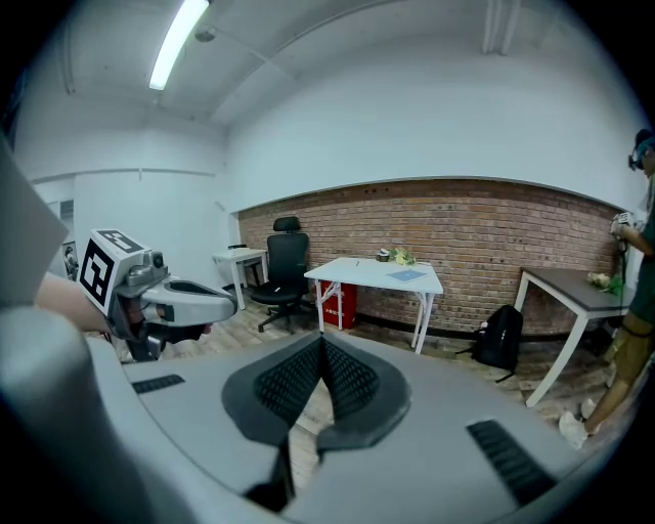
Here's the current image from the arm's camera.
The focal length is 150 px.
Determine whether the spot at (203, 157) is positioned at a distance of less than 4 m from the camera. Answer yes or no.
yes
Could you estimate how far the spot at (307, 180) is from the camera?
1.55 m
From where this photo was taken, how far away is the spot at (381, 300)?
1.52 m
